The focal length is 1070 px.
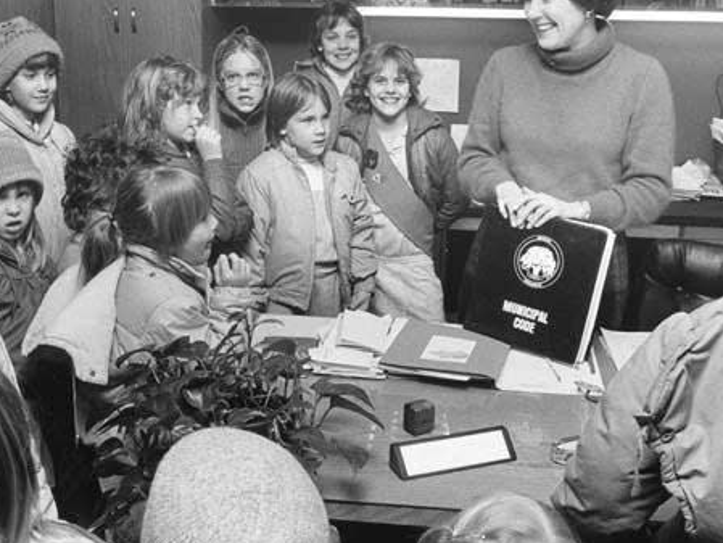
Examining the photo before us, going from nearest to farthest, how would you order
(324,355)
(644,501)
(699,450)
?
(699,450)
(644,501)
(324,355)

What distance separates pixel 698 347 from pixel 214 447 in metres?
0.64

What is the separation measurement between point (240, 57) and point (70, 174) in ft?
2.37

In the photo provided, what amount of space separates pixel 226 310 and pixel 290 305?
0.48 m

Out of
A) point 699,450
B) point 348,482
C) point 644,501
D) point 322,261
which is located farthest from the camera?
point 322,261

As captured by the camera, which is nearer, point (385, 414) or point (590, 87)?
point (385, 414)

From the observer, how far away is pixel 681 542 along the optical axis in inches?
63.0

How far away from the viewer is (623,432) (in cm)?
153

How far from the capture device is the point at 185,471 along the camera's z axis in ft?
3.37

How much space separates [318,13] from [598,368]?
2.73m

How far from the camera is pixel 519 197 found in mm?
2452

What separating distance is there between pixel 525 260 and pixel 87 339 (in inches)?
38.7

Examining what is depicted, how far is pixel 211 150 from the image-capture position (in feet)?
10.7

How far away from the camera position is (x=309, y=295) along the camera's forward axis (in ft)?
10.5

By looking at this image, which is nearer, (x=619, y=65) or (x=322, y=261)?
(x=619, y=65)

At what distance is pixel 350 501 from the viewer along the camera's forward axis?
1.85 metres

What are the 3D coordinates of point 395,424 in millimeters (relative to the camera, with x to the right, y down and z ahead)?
(66, 301, 2114)

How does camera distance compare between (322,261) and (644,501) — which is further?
(322,261)

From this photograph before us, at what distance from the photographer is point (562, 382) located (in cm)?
233

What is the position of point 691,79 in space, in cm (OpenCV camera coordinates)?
(143, -83, 471)

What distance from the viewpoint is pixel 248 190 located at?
3216 mm

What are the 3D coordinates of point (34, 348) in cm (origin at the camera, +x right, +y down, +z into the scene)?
(-73, 17, 237)

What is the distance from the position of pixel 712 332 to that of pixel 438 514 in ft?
2.19
